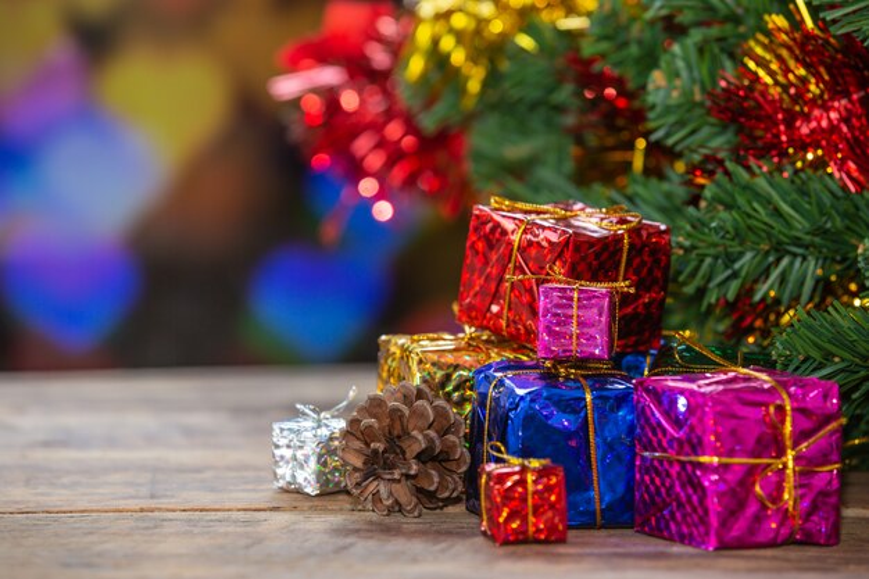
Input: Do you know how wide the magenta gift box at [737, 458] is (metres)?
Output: 0.066
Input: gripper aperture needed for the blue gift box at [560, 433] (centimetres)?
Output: 6.3
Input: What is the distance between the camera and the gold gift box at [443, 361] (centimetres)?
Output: 69.1
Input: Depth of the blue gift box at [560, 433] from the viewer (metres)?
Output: 0.638
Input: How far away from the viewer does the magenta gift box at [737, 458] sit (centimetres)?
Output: 60.8
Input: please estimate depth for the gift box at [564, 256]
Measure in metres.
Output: 0.665
